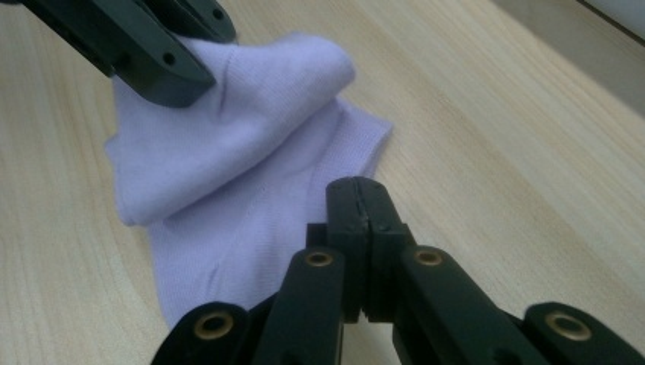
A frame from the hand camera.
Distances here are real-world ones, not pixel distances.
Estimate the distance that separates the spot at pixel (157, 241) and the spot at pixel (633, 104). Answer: Roughly 19.2 centimetres.
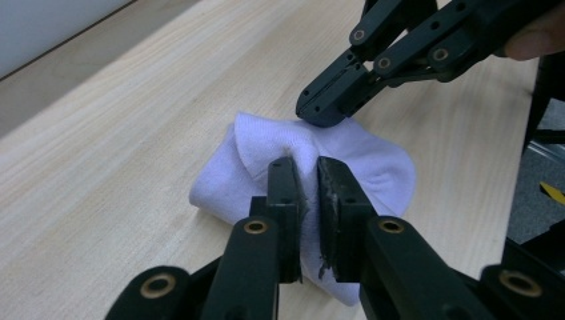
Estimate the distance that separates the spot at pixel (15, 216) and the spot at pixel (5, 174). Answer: Roughly 2.2 centimetres.
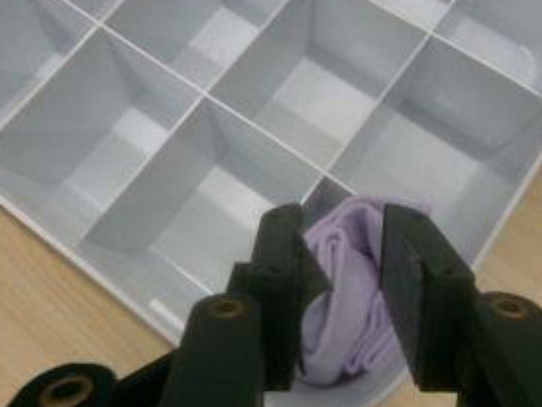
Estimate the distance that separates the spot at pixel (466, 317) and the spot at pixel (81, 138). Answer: Roughly 21.6 centimetres.
